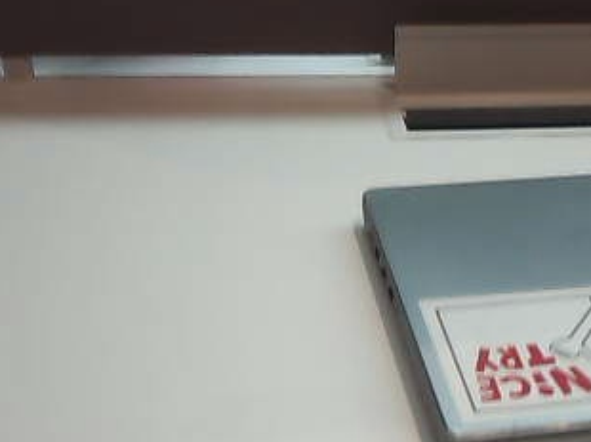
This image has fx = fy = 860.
**What distance separates the spot at pixel column 365, row 185 from the camera? Measure in inches.**
I'd estimate 22.7 inches.

**Could you tell me how far apart the spot at pixel column 365, row 185 and the spot at pixel column 193, row 385 really are? Measure in inches.**
About 9.0 inches, straight-line.

**I need to know which of the spot at pixel column 389, row 86 and the spot at pixel column 119, row 200 is farther from the camera.**
The spot at pixel column 389, row 86.

**The spot at pixel column 325, row 14 nearer to the lens than the spot at pixel column 437, row 372? Return a boolean.**
False

**How far away from the viewer does the spot at pixel column 193, row 385 sit? Measure in inches.**
It's 15.4 inches away.

**Depth of the spot at pixel column 23, row 330 from the viewer? Measure in inches.**
Roughly 17.2 inches.

